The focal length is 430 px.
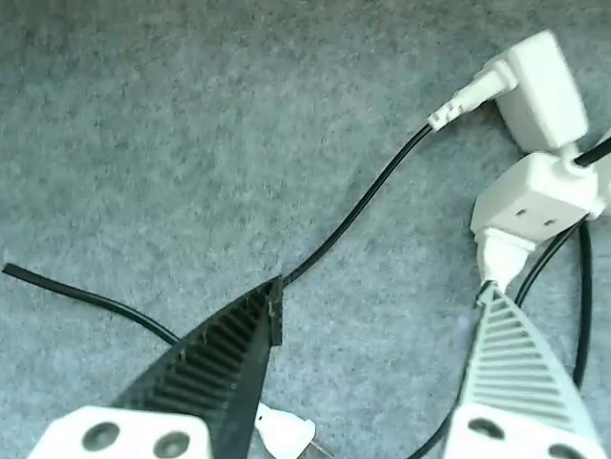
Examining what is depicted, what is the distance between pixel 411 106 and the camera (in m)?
0.215

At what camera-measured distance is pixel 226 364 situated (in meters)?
0.097

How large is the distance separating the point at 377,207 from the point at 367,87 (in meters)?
0.060

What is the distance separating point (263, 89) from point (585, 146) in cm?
16.1

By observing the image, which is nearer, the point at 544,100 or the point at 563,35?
the point at 544,100

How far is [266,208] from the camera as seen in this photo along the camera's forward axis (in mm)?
216

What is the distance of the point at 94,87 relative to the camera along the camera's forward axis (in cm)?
22.3

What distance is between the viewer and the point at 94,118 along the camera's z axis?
0.223 meters

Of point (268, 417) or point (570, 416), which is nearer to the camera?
point (570, 416)

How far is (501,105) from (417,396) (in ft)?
0.473

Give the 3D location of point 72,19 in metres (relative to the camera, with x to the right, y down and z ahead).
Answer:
(-0.122, -0.110, 0.226)

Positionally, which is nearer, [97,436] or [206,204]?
[97,436]

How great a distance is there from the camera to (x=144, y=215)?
21.9cm

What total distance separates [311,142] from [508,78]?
0.091 m

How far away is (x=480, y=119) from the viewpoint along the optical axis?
0.698ft

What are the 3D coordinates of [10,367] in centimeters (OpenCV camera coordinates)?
(-15.0, 6.9, 21.9)

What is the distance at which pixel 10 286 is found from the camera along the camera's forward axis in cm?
22.1

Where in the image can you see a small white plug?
(284, 435)
